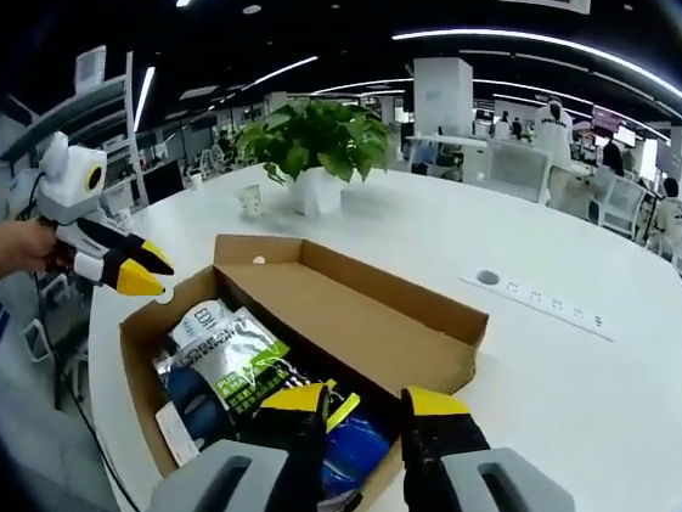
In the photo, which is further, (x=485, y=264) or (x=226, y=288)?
(x=485, y=264)

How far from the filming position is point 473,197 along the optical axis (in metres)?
0.737

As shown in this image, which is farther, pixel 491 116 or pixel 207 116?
pixel 207 116

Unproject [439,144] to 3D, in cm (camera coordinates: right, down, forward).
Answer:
(156.2, -184.8, 368.6)

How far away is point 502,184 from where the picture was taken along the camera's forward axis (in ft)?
4.804

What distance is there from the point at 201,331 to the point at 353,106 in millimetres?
556

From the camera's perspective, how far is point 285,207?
74.3 centimetres

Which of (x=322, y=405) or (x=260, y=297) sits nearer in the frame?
(x=322, y=405)

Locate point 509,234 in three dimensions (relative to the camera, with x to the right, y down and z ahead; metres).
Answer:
(0.387, -0.056, 0.500)

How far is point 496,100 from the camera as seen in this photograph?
4709mm

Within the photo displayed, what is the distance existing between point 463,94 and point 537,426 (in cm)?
555.8

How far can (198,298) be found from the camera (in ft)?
0.948

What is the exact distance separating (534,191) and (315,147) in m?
1.545

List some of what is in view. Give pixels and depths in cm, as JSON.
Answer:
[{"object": "green-and-black pouch", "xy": [248, 369], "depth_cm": 18.7}]

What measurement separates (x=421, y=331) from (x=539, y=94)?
6938mm

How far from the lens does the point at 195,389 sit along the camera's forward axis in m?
0.166

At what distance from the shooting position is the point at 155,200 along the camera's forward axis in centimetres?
190.9

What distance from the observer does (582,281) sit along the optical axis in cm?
32.2
